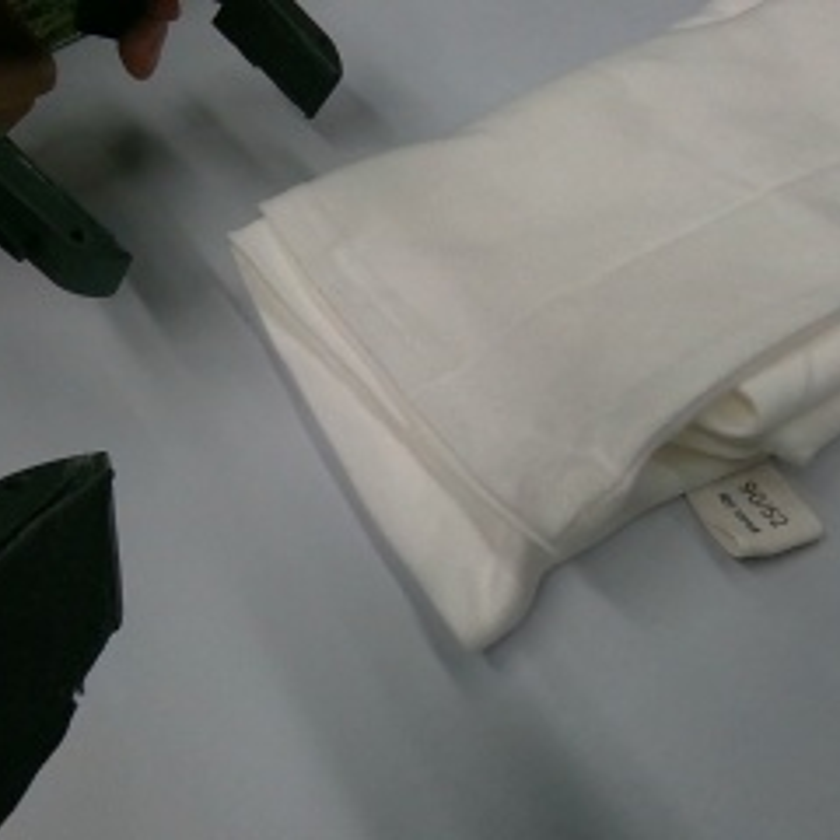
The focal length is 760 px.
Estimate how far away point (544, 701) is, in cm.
15.4
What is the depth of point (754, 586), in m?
0.160
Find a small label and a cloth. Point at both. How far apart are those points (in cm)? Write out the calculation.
Small label: at (754, 516), depth ≈ 16.5 cm
Cloth: at (652, 295), depth ≈ 17.2 cm
Difference across the image ≈ 5.3 cm
Depth difference = 17.2 − 16.5 = 0.7 cm
Distance = √(difference across the image² + depth difference²) = √(5.3² + 0.7²) = 5.3 cm
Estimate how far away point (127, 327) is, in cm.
23.1
